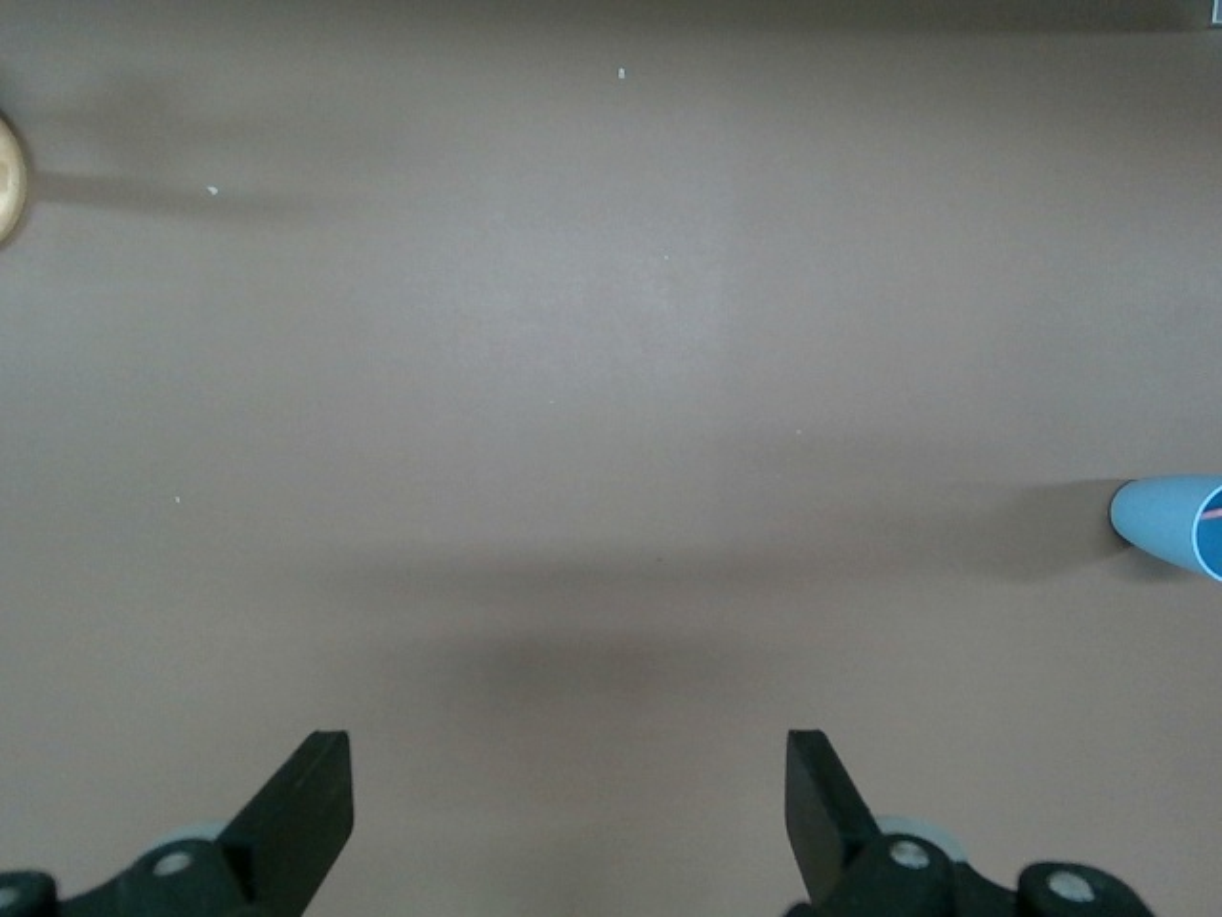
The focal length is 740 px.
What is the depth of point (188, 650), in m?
0.60
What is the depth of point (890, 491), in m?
0.61
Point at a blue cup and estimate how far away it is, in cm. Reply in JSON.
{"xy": [1169, 516], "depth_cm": 55.1}
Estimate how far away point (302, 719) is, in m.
0.61
